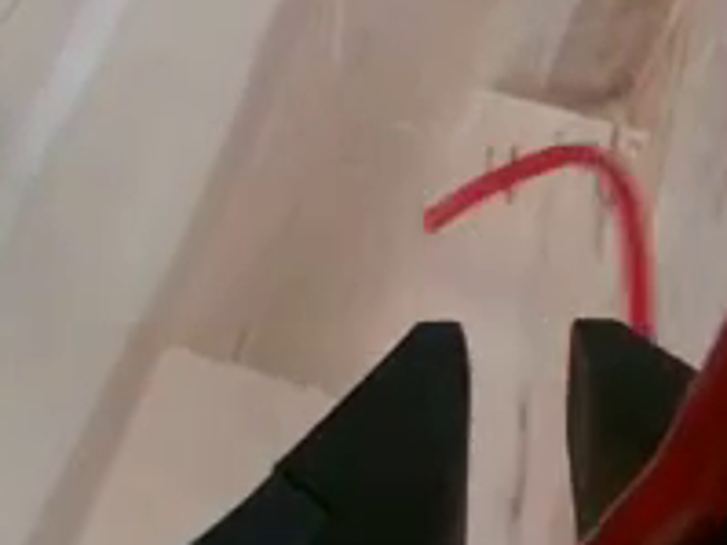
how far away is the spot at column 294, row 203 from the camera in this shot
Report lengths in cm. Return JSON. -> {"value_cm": 27.2}
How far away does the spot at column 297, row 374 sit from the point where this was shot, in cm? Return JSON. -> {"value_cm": 25.4}
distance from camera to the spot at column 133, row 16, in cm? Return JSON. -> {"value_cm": 29.6}
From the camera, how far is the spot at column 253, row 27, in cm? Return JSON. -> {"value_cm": 29.4}
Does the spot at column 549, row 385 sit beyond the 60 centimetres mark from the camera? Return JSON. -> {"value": false}
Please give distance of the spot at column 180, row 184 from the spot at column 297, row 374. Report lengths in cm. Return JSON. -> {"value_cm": 5.5}
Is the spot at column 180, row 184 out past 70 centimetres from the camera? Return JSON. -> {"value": false}
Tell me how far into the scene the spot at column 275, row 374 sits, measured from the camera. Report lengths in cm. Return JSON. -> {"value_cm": 25.5}
